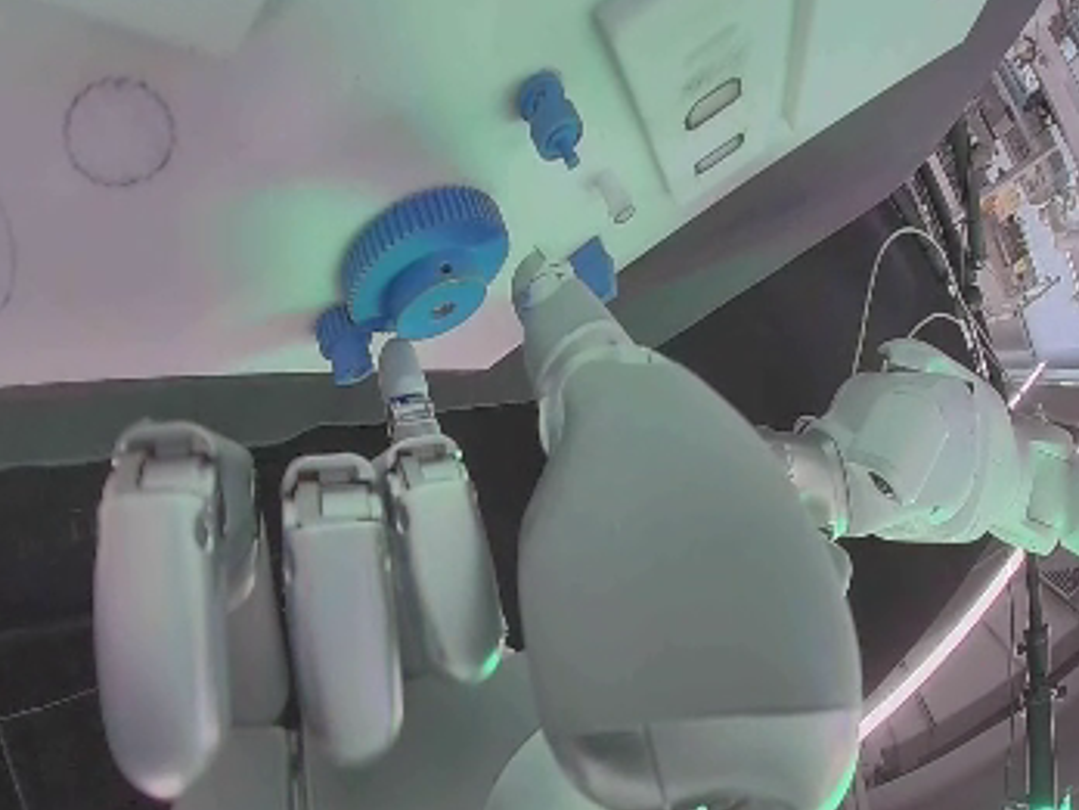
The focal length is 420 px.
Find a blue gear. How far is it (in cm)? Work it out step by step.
Location: (417, 271)
Endpoints: (348, 304), (503, 226)
Size in pixels = sqrt((503 - 348)^2 + (304 - 226)^2) = 174 px
Actual size ≈ 5.6 cm
Distance = focal length * actual size / size in pixels = 420 * 5.6 / 174 = 13.5 cm
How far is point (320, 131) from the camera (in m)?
0.08
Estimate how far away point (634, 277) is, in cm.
28.8
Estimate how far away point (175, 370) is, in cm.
12.5
